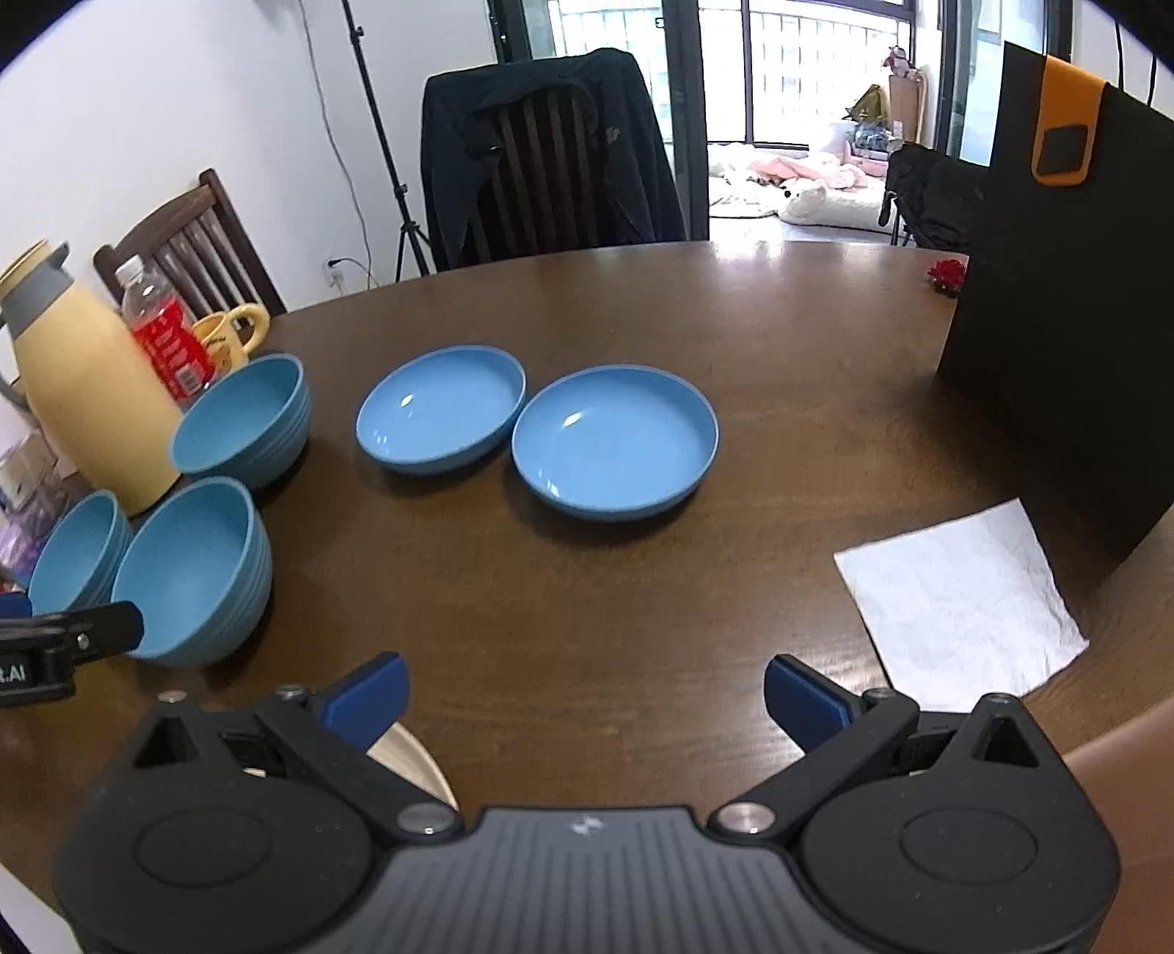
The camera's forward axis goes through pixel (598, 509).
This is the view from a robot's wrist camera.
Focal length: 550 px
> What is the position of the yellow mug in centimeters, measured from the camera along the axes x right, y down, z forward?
(-44.7, -23.9, 51.4)
